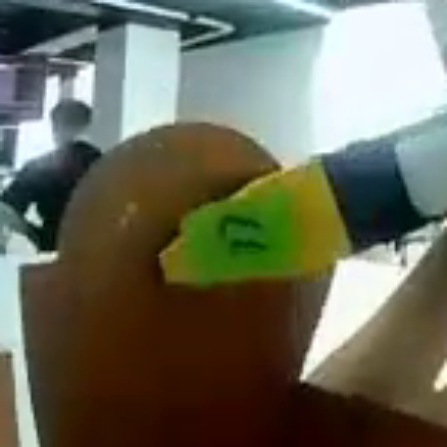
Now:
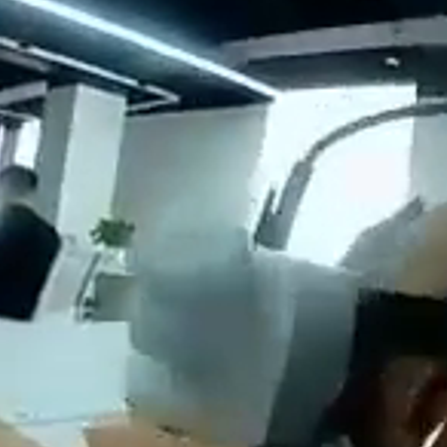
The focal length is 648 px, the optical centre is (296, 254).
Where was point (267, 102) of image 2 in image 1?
[323, 23]
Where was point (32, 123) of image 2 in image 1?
[86, 69]
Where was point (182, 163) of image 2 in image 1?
[239, 90]
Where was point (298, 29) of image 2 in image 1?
out of view
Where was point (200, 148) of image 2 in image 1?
[257, 74]
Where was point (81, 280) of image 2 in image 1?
hidden
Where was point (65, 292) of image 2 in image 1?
hidden
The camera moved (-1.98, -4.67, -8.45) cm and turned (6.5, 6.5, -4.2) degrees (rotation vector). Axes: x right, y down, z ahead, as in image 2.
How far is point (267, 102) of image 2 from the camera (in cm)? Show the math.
In image 1: (323, 23)
Lens distortion: too large to triangulate
Depth ≈ 547.0 cm
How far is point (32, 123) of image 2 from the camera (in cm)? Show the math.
In image 1: (86, 69)
Lens distortion: too large to triangulate
Depth ≈ 561.5 cm
